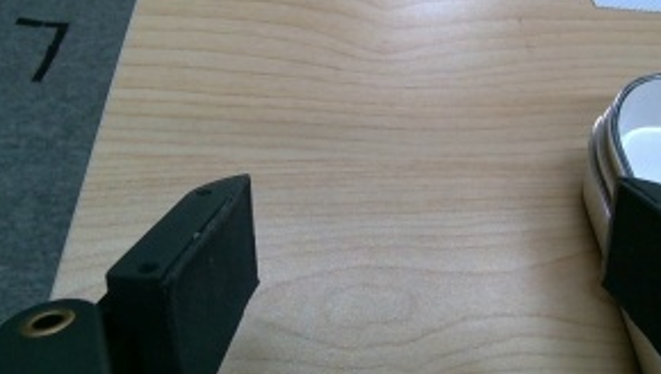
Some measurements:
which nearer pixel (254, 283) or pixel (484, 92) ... Pixel (254, 283)
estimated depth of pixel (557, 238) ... 14.6 centimeters
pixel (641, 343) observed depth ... 12.2 centimeters
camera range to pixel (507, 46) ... 18.9 centimeters
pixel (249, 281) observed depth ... 9.7 centimeters
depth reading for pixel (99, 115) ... 96.8 centimeters
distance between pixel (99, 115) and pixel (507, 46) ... 92.7 centimeters
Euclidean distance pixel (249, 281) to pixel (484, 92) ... 11.9 centimeters
